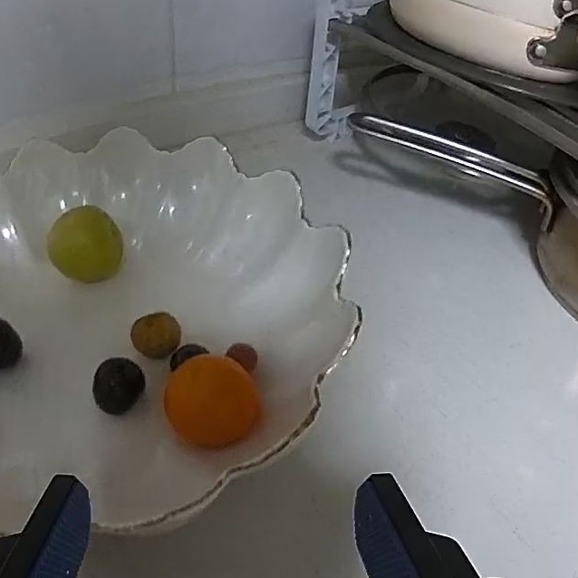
Operator: In the picture, would the green fruit located at (85, 240) be moved right or left to get to the white scalloped bowl located at (221, 248)?
Robot: right
Operator: Is the green fruit located at (85, 240) narrow enough for the robot's fingers, which open to 1 inch?
Robot: No
